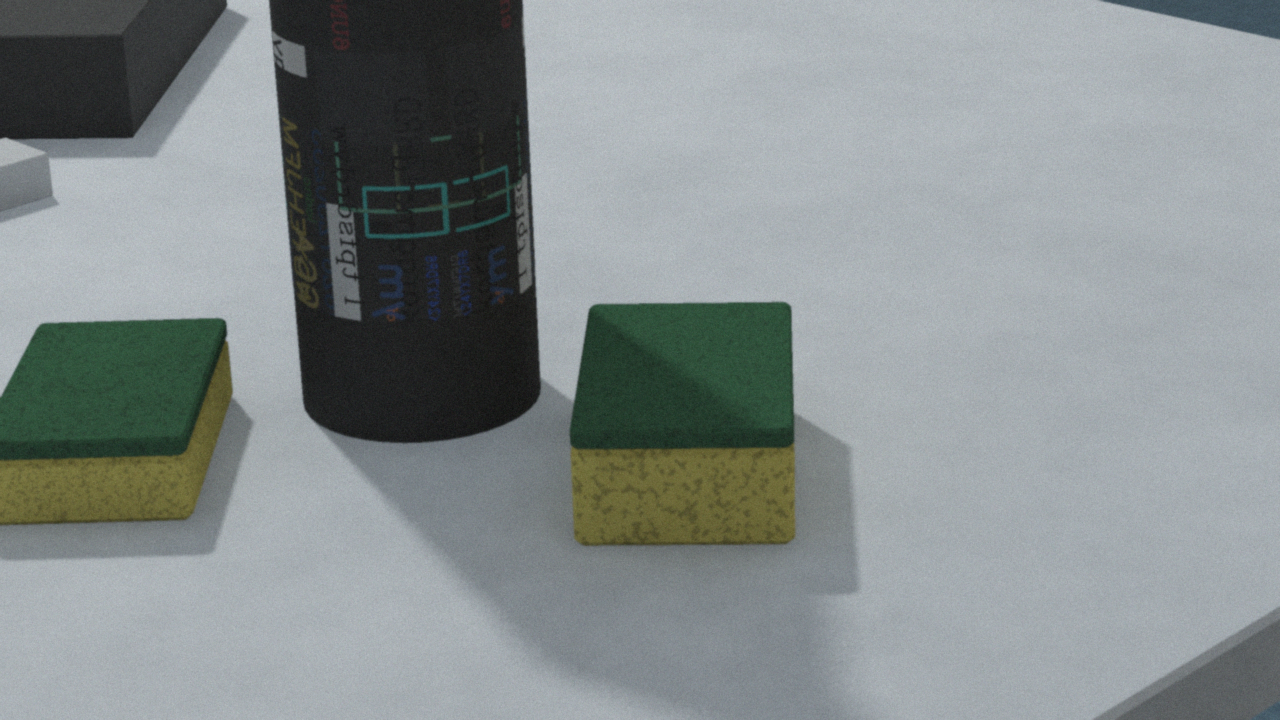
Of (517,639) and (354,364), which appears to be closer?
(517,639)

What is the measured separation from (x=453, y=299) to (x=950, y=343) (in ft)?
0.58

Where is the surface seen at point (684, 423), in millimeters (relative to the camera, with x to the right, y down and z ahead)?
(12, 18, 757)

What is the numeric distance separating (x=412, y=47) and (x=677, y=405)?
13.0 centimetres

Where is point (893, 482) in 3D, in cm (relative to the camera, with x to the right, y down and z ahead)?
(7.4, 3.6, 80.2)

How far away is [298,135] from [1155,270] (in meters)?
0.32

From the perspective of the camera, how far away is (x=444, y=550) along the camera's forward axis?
30.32 inches

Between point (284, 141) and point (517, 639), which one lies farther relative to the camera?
point (284, 141)

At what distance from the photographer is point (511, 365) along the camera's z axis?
0.84 metres

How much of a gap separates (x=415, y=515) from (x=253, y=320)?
169 millimetres

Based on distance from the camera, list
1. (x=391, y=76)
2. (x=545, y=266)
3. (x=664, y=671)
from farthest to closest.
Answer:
(x=545, y=266) > (x=391, y=76) > (x=664, y=671)

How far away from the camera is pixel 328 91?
2.620 ft

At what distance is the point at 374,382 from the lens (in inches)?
32.74

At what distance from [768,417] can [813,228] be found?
253mm

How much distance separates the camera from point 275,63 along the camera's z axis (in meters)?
0.82

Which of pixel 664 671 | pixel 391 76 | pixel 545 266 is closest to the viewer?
pixel 664 671

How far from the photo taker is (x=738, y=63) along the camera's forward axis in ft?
3.92

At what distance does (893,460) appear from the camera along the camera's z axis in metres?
0.82

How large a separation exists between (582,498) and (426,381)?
90mm

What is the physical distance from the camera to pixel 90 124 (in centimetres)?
112.2

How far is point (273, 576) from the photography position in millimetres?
758

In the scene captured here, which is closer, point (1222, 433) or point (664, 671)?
point (664, 671)

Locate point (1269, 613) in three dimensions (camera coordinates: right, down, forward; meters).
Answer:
(0.167, 0.067, 0.723)
